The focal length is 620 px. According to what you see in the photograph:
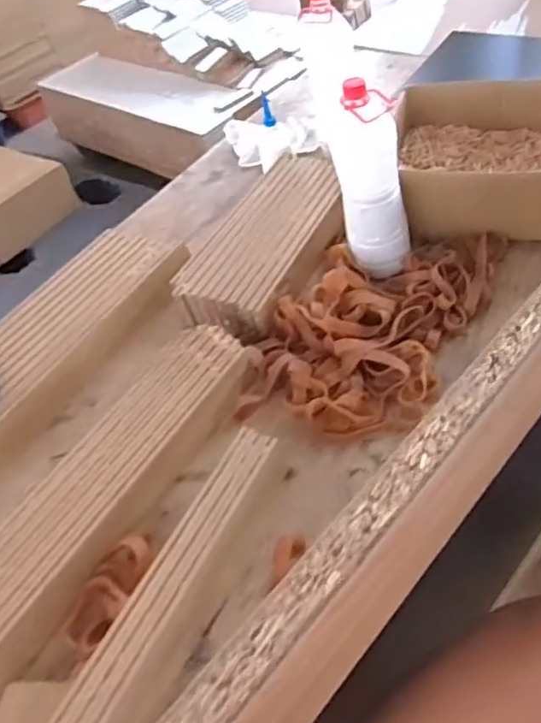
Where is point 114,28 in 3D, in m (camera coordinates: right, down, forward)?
(-0.595, -1.295, 2.385)

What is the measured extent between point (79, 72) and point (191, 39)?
0.448 m

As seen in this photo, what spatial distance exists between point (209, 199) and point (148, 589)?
69.1 centimetres

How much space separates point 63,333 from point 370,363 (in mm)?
413

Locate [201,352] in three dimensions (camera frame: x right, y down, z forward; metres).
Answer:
(-0.080, -0.019, 0.816)

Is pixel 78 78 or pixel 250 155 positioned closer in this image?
pixel 250 155

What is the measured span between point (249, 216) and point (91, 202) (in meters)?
1.453

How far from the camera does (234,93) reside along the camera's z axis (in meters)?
2.140

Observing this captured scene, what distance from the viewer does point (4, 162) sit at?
7.298 ft

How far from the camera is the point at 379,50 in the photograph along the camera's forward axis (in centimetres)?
138.0

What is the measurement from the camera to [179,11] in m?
2.358

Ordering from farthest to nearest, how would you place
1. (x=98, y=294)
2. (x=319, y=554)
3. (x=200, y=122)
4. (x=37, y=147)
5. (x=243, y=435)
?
(x=37, y=147)
(x=200, y=122)
(x=98, y=294)
(x=243, y=435)
(x=319, y=554)

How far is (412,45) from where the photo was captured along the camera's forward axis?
1.373 m

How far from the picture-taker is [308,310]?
847mm

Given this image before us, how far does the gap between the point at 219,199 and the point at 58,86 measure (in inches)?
67.09

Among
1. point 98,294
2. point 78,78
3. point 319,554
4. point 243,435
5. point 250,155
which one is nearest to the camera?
point 319,554

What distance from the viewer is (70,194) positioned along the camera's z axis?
2.227m

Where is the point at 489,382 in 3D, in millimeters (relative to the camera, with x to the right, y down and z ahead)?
(78, 7, 215)

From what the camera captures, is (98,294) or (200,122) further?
(200,122)

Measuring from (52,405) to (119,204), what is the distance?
161.6cm

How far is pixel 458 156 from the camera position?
3.142 ft

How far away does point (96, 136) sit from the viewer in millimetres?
2537

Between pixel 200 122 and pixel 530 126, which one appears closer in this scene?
pixel 530 126
